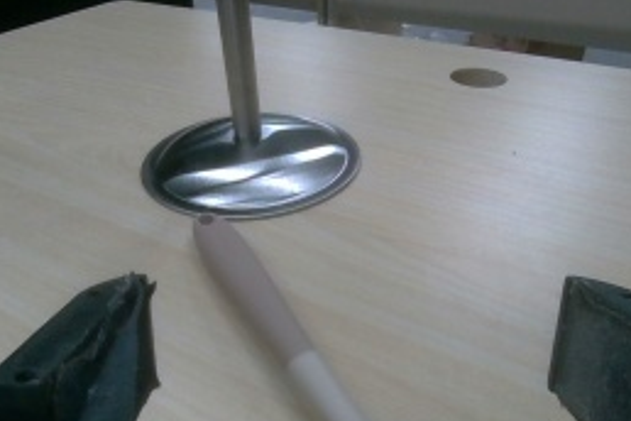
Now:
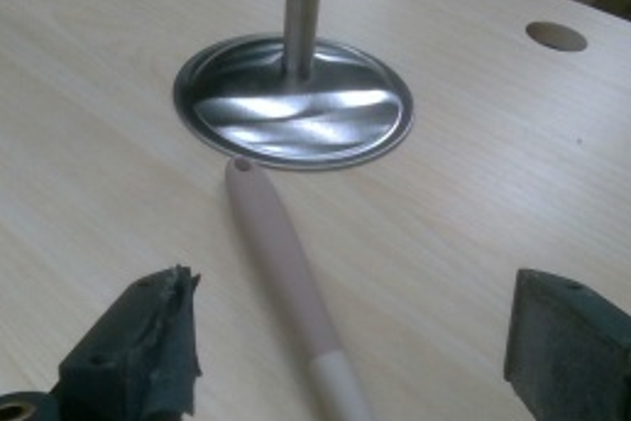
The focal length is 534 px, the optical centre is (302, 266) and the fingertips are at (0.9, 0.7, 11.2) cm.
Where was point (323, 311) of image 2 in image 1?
[296, 324]
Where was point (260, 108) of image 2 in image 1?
[221, 176]
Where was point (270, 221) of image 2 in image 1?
[238, 260]
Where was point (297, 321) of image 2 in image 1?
[271, 336]
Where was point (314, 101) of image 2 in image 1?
[270, 163]
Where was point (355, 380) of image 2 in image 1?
[333, 378]
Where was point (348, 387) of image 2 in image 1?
[327, 383]
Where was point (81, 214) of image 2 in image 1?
[66, 285]
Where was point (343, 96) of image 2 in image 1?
[296, 155]
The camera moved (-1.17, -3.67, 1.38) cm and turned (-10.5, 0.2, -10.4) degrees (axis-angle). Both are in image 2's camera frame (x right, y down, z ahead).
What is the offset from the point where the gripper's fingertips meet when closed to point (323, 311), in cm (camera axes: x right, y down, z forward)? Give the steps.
Same point in image 1: (296, 324)
Lens distortion: small
With the camera's turn undone = (296, 324) rotated by (10.5, -0.2, 10.4) degrees = (293, 224)
Disparity in y = 224 - 311 = -87 px
Pixels from centre = 224 - 266 = -42 px
Depth = (focal length * move down - pixels from centre * move ahead) / disparity = (534 * (-3.67) - (-42) * 1.38) / (-87) = (-1959.78 - (-57.96)) / (-87) = -1901.82 / (-87) = 21.9 cm
Right of the camera = (x - centre x) * depth / focal length = (323 - 302) * 21.9 / 534 = 0.9 cm
Down from the camera = (y - centre y) * depth / focal length = (311 - 266) * 21.9 / 534 = 1.8 cm
From the fingertips = (right, down, depth) - fingertips = (0.9, 1.8, 21.9) - (0.9, 0.7, 11.2) = (0.0, 1.1, 10.7) cm
Would closing now pinch that exact spot? no
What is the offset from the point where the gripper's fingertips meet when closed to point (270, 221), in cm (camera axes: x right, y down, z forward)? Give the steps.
Same point in image 1: (238, 260)
Lens distortion: small
With the camera's turn undone = (238, 260) rotated by (10.5, -0.2, 10.4) degrees = (246, 149)
Disparity in y = 149 - 221 = -72 px
Pixels from centre = 149 - 266 = -117 px
Depth = (focal length * move down - pixels from centre * move ahead) / disparity = (534 * (-3.67) - (-117) * 1.38) / (-72) = (-1959.78 - (-161.46)) / (-72) = -1798.32 / (-72) = 25.0 cm
Right of the camera = (x - centre x) * depth / focal length = (270 - 302) * 25.0 / 534 = -1.5 cm
Down from the camera = (y - centre y) * depth / focal length = (221 - 266) * 25.0 / 534 = -2.1 cm
From the fingertips = (right, down, depth) - fingertips = (-1.5, -2.1, 25.0) - (0.9, 0.7, 11.2) = (-2.4, -2.8, 13.8) cm
Would closing now pinch that exact spot? no
